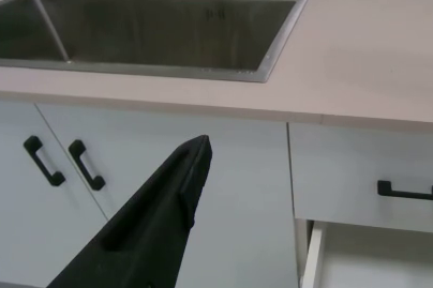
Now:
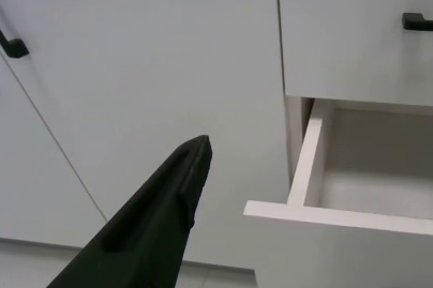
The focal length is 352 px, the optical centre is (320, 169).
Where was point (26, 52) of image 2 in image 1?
[103, 184]
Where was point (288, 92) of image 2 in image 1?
[297, 216]
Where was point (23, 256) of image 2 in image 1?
out of view
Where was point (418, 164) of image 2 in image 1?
[397, 246]
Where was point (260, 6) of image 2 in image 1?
[278, 172]
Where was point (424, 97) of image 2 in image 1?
[396, 224]
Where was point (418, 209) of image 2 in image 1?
out of view
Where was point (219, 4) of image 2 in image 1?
[249, 169]
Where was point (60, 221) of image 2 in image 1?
hidden
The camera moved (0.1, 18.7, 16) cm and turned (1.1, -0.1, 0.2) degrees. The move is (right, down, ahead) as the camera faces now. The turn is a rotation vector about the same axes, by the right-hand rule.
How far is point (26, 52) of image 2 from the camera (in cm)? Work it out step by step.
Same point in image 1: (103, 184)
Lens distortion: small
Corrected for the turn = (103, 184) rotated by (-1.1, 0.1, -0.2) degrees = (104, 192)
Disparity in y = 192 - 52 = 140 px
Pixels from centre = 192 - 169 = 23 px
Depth = (focal length * move down - pixels from centre * move ahead) / disparity = (352 * 18.7 - 23 * 16) / 140 = (6582.4 - 368) / 140 = 6214.4 / 140 = 44.4 cm
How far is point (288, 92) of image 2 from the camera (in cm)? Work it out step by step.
Same point in image 1: (297, 216)
Lens distortion: small
Corrected for the turn = (297, 216) rotated by (-1.1, 0.1, -0.2) degrees = (298, 223)
Disparity in y = 223 - 92 = 131 px
Pixels from centre = 223 - 169 = 54 px
Depth = (focal length * move down - pixels from centre * move ahead) / disparity = (352 * 18.7 - 54 * 16) / 131 = (6582.4 - 864) / 131 = 5718.4 / 131 = 43.7 cm
